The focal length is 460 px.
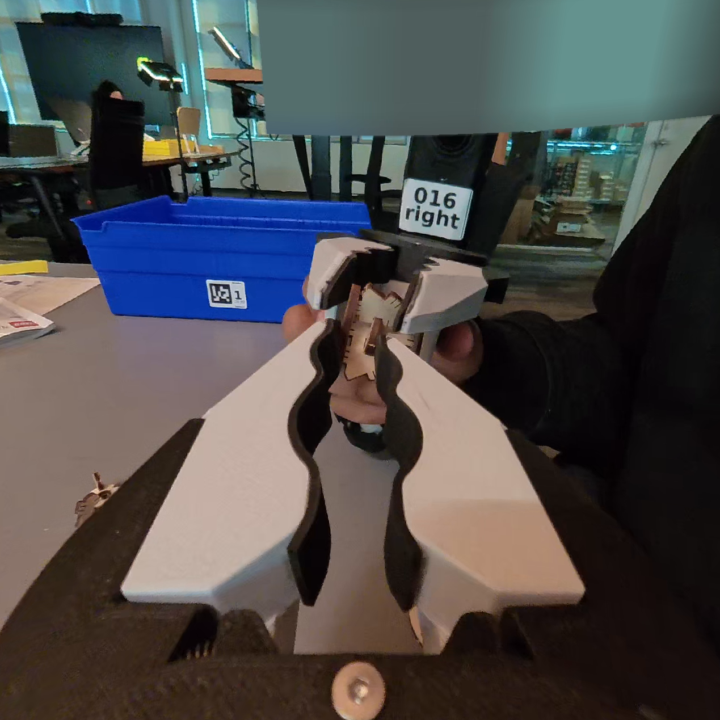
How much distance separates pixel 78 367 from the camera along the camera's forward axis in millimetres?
398

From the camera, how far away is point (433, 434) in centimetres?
9.2

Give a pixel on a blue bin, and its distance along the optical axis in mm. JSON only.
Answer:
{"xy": [223, 260], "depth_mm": 468}

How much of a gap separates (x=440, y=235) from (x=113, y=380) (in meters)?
0.29

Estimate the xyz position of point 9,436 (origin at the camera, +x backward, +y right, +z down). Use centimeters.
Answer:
(-30.7, -23.4, 5.2)

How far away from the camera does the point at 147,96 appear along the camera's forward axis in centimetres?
503.7

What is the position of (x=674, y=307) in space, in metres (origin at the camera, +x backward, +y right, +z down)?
(-0.253, 0.176, -0.029)

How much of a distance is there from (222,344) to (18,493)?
0.720ft

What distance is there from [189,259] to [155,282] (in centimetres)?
5.0

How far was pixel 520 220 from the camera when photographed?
4344 mm

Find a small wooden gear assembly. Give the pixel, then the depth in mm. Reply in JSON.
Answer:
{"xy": [367, 337], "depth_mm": 146}

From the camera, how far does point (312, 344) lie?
12.2 cm

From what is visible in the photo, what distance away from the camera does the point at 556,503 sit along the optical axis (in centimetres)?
7.6

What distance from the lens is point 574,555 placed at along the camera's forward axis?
0.222ft

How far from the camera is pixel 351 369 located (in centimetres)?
15.0
